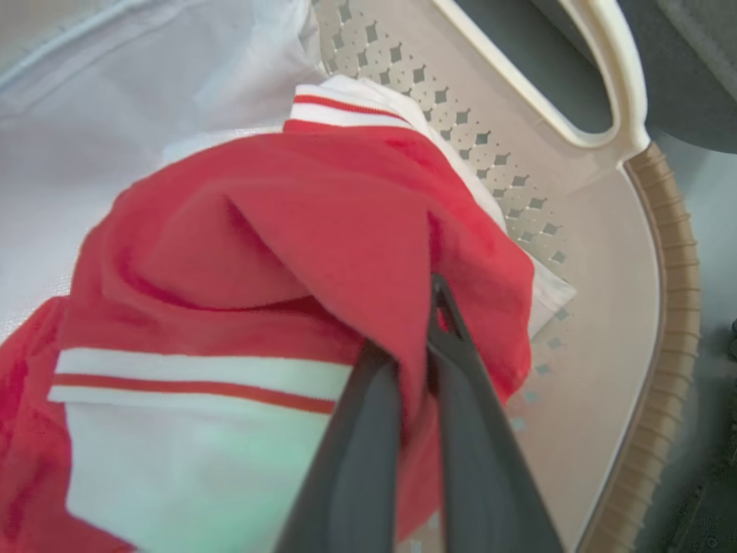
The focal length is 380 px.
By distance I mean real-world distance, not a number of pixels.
The distance from pixel 199,119 to pixel 401,57 is 0.095 m.
Looking at pixel 219,29 and the basket at pixel 672,306, what sits nearer the lens is the basket at pixel 672,306.
Looking through the camera, pixel 619,405 is about 0.116 m away.
The nearer to the camera, of pixel 238,75 and pixel 655,236, is pixel 655,236.
The distance from the camera to pixel 401,57 comes out to 0.147 m.
The scene depth at pixel 199,119 is 0.172 m.
